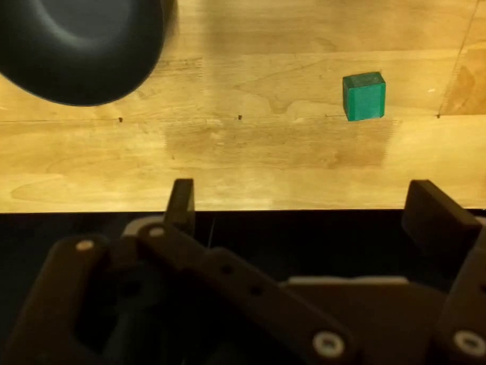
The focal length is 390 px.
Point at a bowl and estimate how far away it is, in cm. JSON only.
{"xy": [73, 51], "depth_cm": 39.8}
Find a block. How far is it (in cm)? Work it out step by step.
Location: (365, 97)
Edge pixels: (361, 73), (367, 119)
Apparent span = sqrt((367 - 361)^2 + (119 - 73)^2) = 46 px
True span: about 4.8 cm
Distance from the camera = focal length * true span / apparent span = 390 * 4.8 / 46 = 40.7 cm
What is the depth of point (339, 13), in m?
0.376
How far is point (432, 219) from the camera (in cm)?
14.0
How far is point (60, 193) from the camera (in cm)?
52.4
